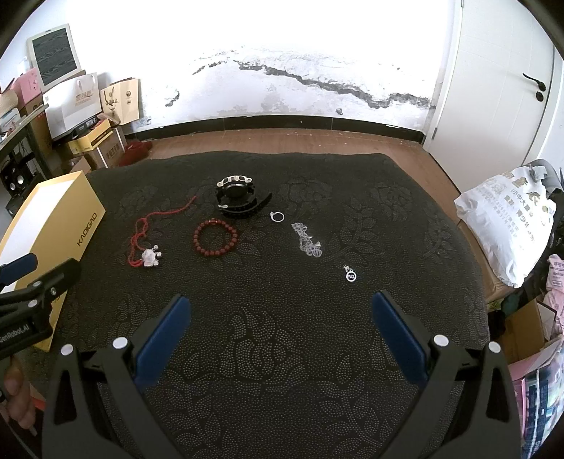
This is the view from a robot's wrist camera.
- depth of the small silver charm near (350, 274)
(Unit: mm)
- 268 mm
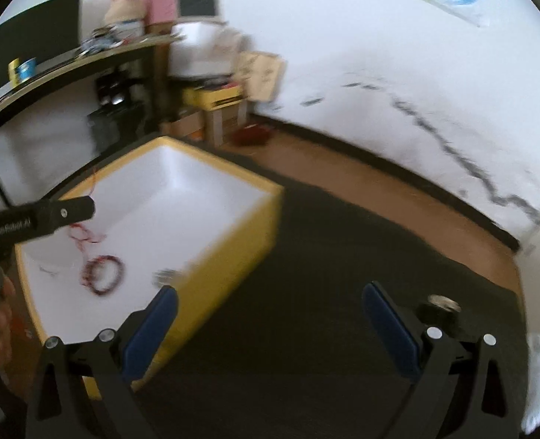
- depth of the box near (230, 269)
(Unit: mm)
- 250 mm
